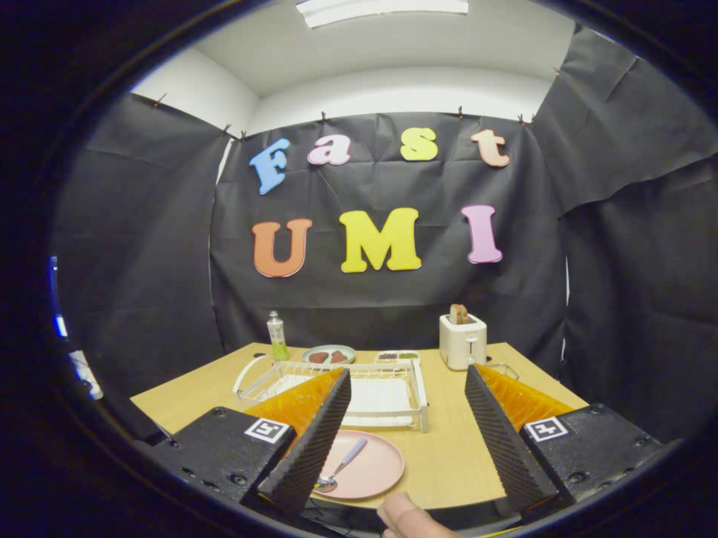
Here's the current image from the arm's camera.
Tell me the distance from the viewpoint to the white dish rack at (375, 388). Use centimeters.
56.0
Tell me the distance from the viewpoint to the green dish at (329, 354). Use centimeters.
86.4
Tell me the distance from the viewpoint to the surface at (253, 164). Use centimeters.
118.2
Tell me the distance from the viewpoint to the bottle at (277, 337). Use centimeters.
82.0
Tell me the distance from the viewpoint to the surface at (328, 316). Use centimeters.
105.6
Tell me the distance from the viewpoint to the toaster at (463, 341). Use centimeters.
63.4
